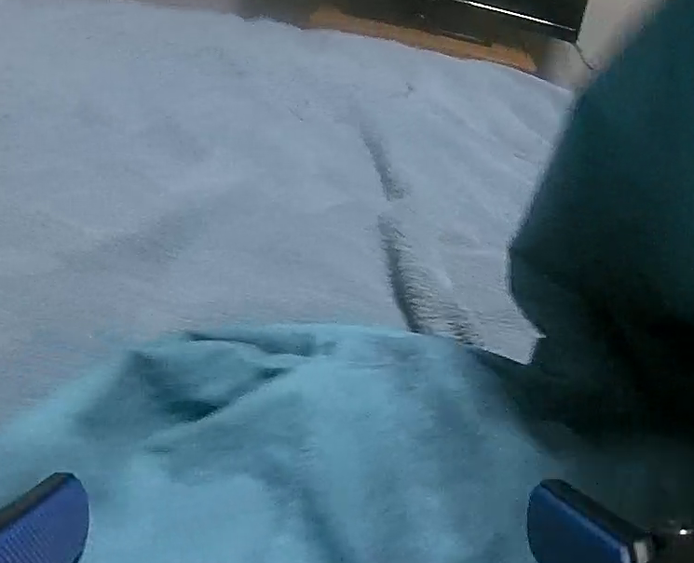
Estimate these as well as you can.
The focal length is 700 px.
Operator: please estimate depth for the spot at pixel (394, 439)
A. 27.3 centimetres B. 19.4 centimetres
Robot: B
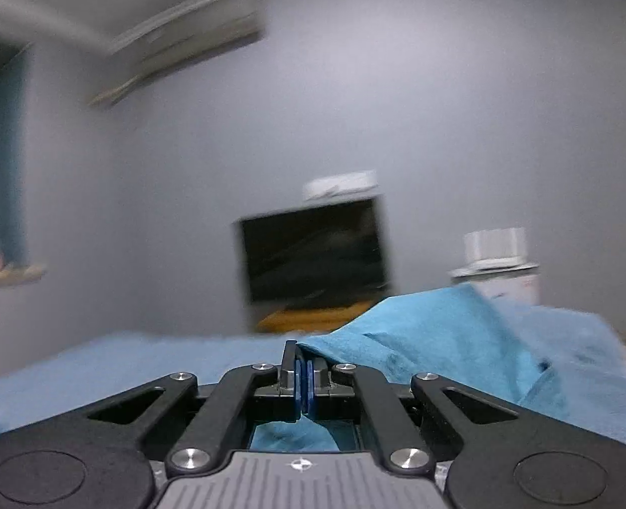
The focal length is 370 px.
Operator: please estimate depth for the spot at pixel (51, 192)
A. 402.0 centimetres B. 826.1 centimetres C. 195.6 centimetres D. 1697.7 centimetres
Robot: C
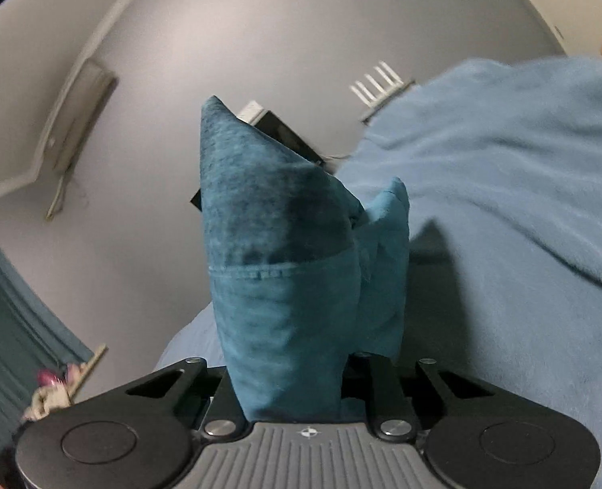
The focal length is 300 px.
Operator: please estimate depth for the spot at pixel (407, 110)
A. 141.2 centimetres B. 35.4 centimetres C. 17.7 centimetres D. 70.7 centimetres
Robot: D
